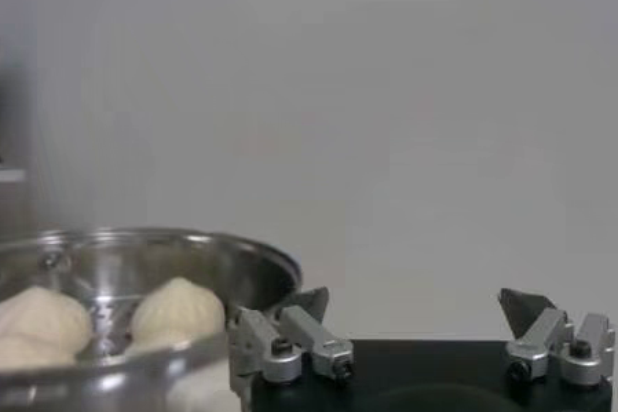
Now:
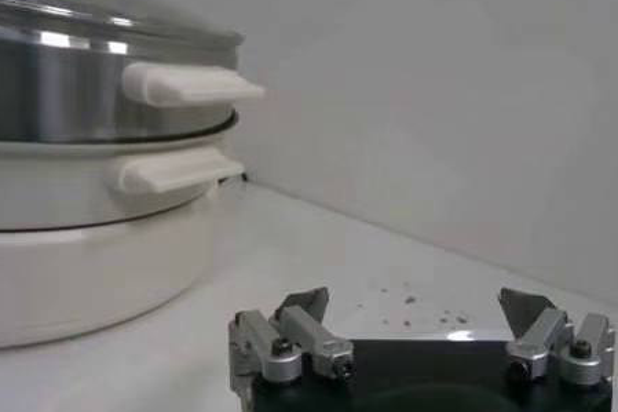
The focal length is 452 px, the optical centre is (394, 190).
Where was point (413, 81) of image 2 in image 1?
[489, 270]
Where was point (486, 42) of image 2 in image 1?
[567, 226]
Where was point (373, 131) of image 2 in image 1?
[449, 322]
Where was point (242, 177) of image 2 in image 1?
hidden
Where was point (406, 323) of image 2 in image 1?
out of view
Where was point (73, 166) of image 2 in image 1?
out of view
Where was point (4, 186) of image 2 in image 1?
out of view
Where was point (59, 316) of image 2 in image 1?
out of view
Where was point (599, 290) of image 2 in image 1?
out of view
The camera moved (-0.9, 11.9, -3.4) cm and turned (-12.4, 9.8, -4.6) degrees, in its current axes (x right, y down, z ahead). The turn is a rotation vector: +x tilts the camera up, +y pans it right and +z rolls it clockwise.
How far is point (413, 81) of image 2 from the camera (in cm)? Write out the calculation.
Match in image 1: (489, 270)
Lens distortion: small
Corrected for the turn = (489, 270) rotated by (12.4, -9.8, 4.6) degrees = (407, 175)
Disparity in y = 175 − 81 = 94 px
Pixels from centre = 175 − 190 = -15 px
Depth = (focal length × move down − pixels from centre × move ahead) / disparity = (452 × 11.9 − (-15) × (-3.4)) / 94 = (5378.8 − 51) / 94 = 5327.8 / 94 = 56.7 cm
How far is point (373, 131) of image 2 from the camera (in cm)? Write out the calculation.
Match in image 1: (449, 322)
Lens distortion: small
Corrected for the turn = (449, 322) rotated by (12.4, -9.8, 4.6) degrees = (364, 221)
Disparity in y = 221 − 131 = 90 px
Pixels from centre = 221 − 190 = 31 px
Depth = (focal length × move down − pixels from centre × move ahead) / disparity = (452 × 11.9 − 31 × (-3.4)) / 90 = (5378.8 − (-105.4)) / 90 = 5484.2 / 90 = 60.9 cm
